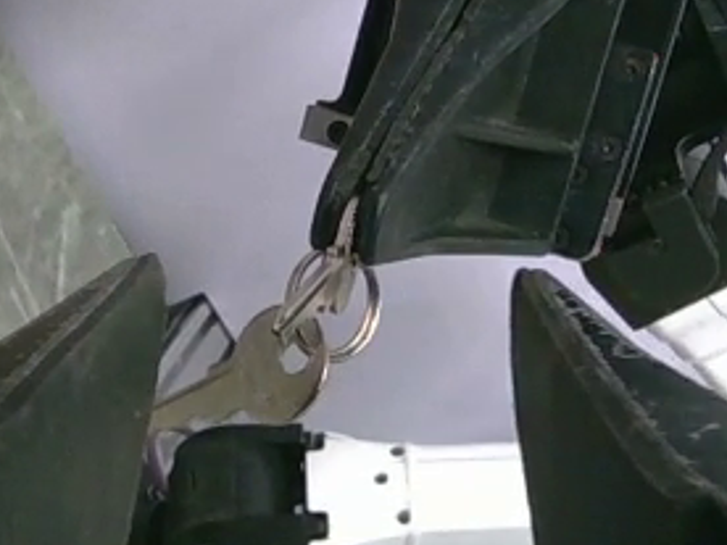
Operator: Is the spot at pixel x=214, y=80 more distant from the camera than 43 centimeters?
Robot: Yes
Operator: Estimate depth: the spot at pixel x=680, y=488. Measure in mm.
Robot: 75
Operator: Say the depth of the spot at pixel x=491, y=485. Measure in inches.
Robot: 20.6
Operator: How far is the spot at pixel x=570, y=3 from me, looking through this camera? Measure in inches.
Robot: 8.6
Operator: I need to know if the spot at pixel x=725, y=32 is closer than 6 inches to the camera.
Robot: No
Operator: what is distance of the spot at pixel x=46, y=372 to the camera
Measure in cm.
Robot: 10.2
